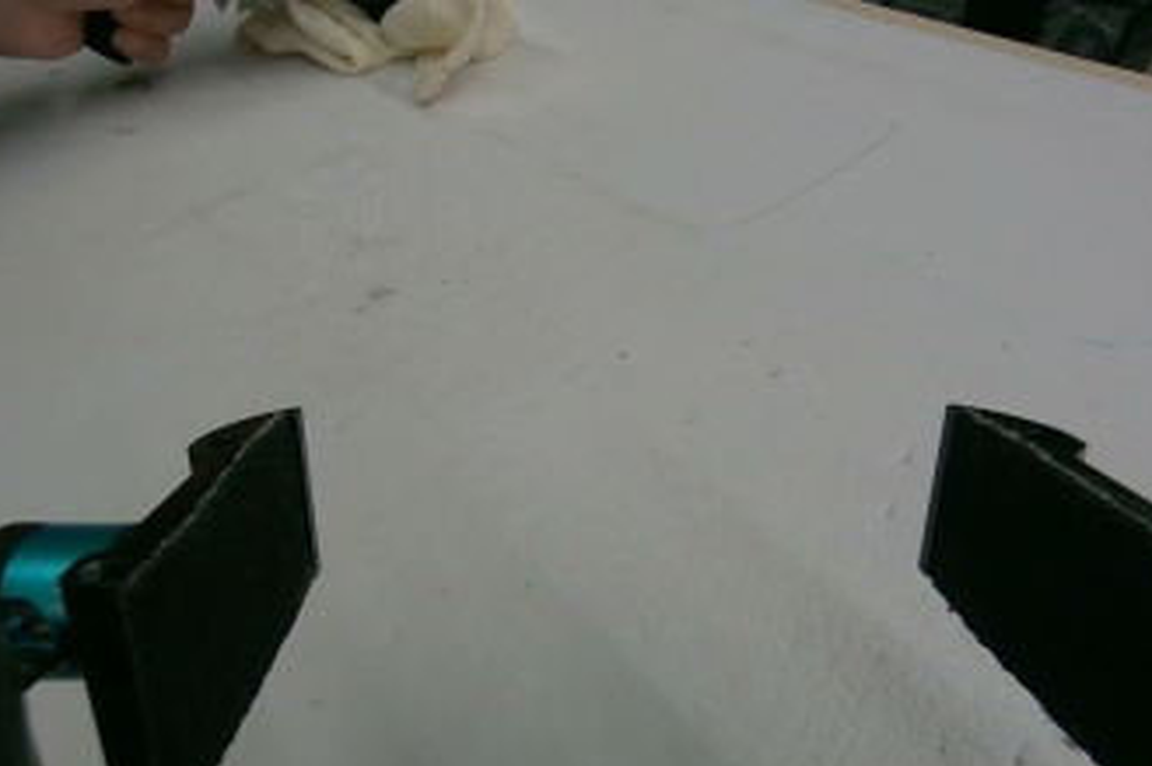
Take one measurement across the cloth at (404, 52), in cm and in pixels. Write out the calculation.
Real size ≈ 13.2 cm
Opposite edges: (257, 52), (502, 52)
Size in the image = 502 - 257 = 245 px
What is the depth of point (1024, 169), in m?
0.297
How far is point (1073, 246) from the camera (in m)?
0.259
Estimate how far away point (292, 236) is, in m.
0.275
